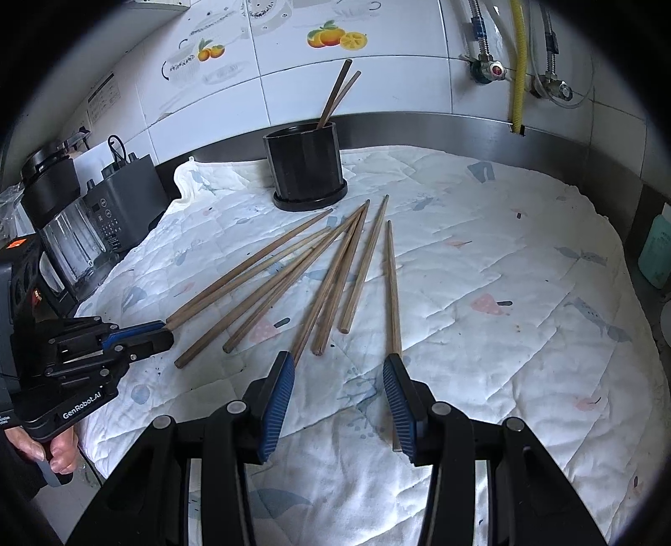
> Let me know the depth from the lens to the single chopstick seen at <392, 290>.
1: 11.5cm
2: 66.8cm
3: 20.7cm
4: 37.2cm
3
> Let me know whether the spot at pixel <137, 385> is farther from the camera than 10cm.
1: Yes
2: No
1
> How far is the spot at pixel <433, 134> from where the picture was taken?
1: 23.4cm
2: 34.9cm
2
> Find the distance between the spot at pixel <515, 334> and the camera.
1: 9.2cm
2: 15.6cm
2
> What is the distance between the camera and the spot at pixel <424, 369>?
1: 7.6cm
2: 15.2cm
2
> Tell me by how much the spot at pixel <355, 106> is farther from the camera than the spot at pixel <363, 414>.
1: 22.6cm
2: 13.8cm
1
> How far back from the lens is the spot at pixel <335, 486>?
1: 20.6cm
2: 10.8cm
2
